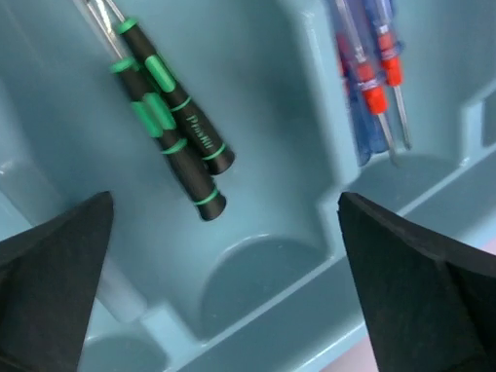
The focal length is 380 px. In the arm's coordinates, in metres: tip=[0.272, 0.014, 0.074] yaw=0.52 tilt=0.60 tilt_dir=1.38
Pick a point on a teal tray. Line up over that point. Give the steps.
Teal tray: at (256, 33)
Where the gripper would land: (173, 140)
Gap right in the picture ≈ 0.035 m
Gap up in the picture ≈ 0.056 m
Picture right, in the arm's axes = (cos(yaw), sin(yaw)) = (cos(0.52), sin(0.52)) = (0.868, 0.497)
Picture up, in the arm's axes = (-sin(yaw), cos(yaw)) = (-0.497, 0.868)
Move = gap right × picture right + gap up × picture up = 0.035 × (0.868, 0.497) + 0.056 × (-0.497, 0.868) = (0.003, 0.066) m
New position = tip + move = (0.272, 0.014) + (0.003, 0.066) = (0.275, 0.080) m
Distance to move = √(0.003² + 0.066²) = 0.066 m
Lined up before the move (within 0.02 m)? 0.066 ≥ 0.02, so no
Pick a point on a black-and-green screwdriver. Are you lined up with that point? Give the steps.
Black-and-green screwdriver: at (150, 108)
Where the gripper would land: (173, 140)
Gap right in the picture ≈ -0.010 m
Gap up in the picture ≈ 0.018 m
Picture right, in the arm's axes = (cos(yaw), sin(yaw)) = (cos(0.52), sin(0.52)) = (0.868, 0.497)
Picture up, in the arm's axes = (-sin(yaw), cos(yaw)) = (-0.497, 0.868)
Move = gap right × picture right + gap up × picture up = -0.010 × (0.868, 0.497) + 0.018 × (-0.497, 0.868) = (-0.018, 0.011) m
New position = tip + move = (0.272, 0.014) + (-0.018, 0.011) = (0.254, 0.025) m
Distance to move = √((-0.018)² + 0.011²) = 0.021 m
Lined up (within 0.02 m)? 0.021 ≥ 0.02, so no
